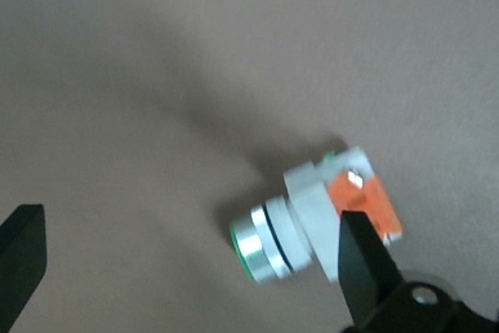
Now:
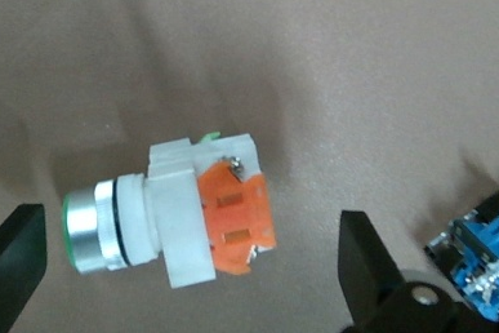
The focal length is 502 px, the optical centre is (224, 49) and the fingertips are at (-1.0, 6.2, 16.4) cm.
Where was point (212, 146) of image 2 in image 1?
[331, 162]
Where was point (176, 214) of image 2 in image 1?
[318, 222]
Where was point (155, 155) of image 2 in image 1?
[289, 179]
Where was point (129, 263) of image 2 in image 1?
[293, 270]
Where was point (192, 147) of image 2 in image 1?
[316, 166]
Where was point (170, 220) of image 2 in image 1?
[315, 227]
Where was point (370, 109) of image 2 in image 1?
[436, 86]
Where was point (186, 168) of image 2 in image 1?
[316, 183]
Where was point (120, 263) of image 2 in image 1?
[286, 271]
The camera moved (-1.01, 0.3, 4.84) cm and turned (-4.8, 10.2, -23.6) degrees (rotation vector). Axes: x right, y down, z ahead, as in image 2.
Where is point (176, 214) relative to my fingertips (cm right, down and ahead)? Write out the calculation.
In image 1: (318, 222)
Lens distortion: small
Corrected for the turn = (318, 222) rotated by (4.8, -10.2, 23.6) degrees = (163, 181)
Disparity in y = 181 - 214 = -33 px
Pixels from centre = 181 - 49 = 132 px
Depth = (focal length · move down - pixels from centre · move ahead) / disparity = (502 · 0.3 - 132 · 4.84) / (-33) = (150.6 - 638.88) / (-33) = -488.28 / (-33) = 14.8 cm
Right of the camera = (x - centre x) · depth / focal length = (176 - 224) · 14.8 / 502 = -1.4 cm
Down from the camera = (y - centre y) · depth / focal length = (214 - 49) · 14.8 / 502 = 4.9 cm
From the fingertips = (right, down, depth) - fingertips = (-1.4, 4.9, 14.8) - (-1.0, 6.2, 16.4) = (-0.4, -1.3, -1.6) cm
Would the fingertips close on that exact spot? maybe
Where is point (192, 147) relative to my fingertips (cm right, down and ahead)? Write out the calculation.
In image 1: (316, 166)
Lens distortion: small
Corrected for the turn = (316, 166) rotated by (4.8, -10.2, 23.6) degrees = (183, 131)
Disparity in y = 131 - 147 = -16 px
Pixels from centre = 131 - 49 = 82 px
Depth = (focal length · move down - pixels from centre · move ahead) / disparity = (502 · 0.3 - 82 · 4.84) / (-16) = (150.6 - 396.88) / (-16) = -246.28 / (-16) = 15.4 cm
Right of the camera = (x - centre x) · depth / focal length = (192 - 224) · 15.4 / 502 = -1.0 cm
Down from the camera = (y - centre y) · depth / focal length = (147 - 49) · 15.4 / 502 = 3.0 cm
From the fingertips = (right, down, depth) - fingertips = (-1.0, 3.0, 15.4) - (-1.0, 6.2, 16.4) = (0.0, -3.2, -1.0) cm
Would the fingertips close on that exact spot? no
